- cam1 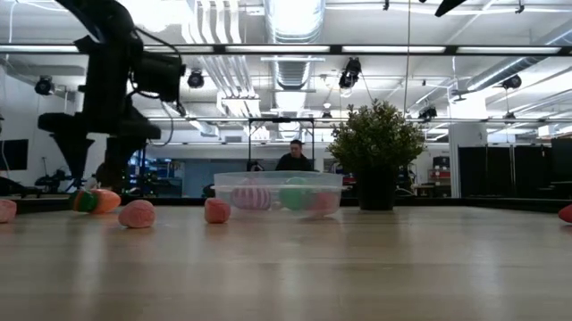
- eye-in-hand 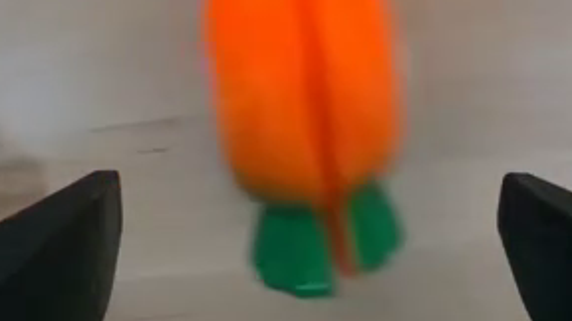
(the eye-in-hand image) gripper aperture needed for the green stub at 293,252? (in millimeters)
17 mm.
